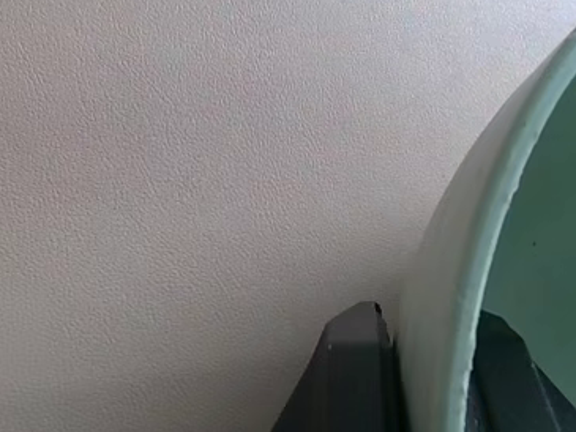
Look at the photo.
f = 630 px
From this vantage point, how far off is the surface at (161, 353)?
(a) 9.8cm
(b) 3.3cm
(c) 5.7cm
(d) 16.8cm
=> a
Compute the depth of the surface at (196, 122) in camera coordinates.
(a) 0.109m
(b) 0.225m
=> a
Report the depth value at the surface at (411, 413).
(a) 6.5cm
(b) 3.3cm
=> a
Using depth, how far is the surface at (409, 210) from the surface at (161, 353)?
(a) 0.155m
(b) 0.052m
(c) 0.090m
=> b
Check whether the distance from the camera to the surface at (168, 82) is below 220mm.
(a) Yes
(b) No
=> a
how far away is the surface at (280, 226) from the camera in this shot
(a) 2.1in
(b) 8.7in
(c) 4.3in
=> c
